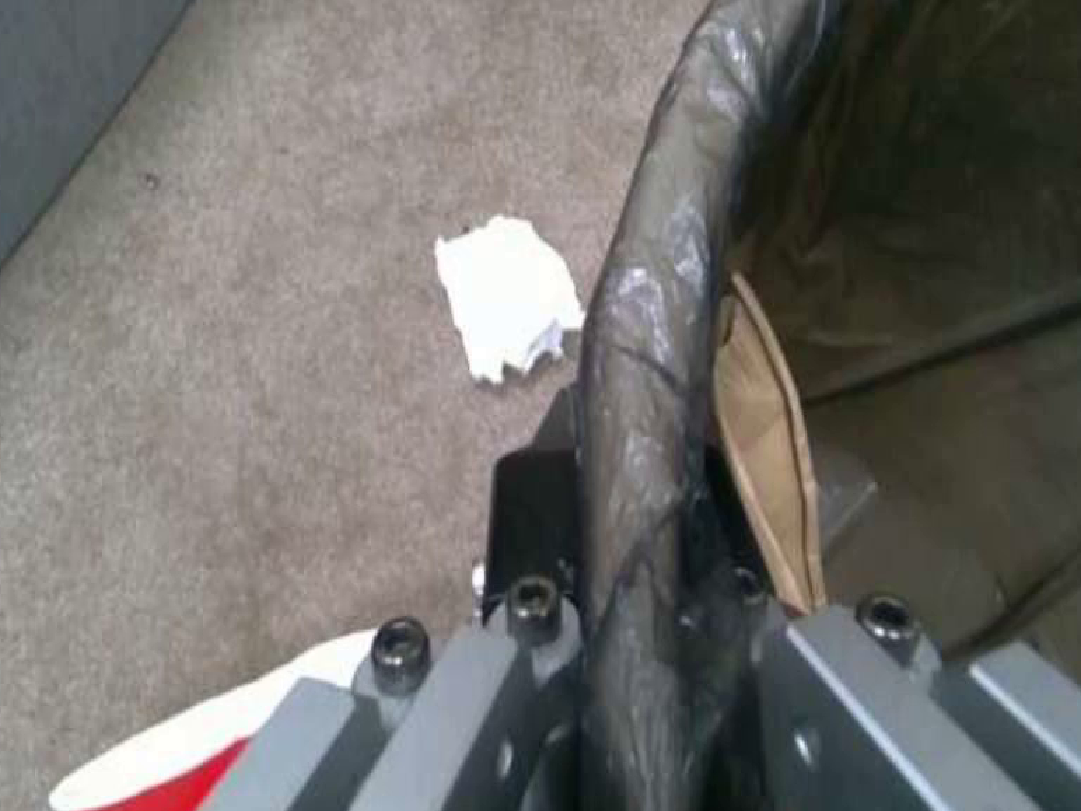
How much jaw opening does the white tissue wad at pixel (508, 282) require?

The real width of the white tissue wad at pixel (508, 282) is roughly 9.1 centimetres.

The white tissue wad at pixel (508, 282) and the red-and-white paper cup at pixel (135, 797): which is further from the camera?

For the white tissue wad at pixel (508, 282) versus the red-and-white paper cup at pixel (135, 797), the deeper object is the white tissue wad.

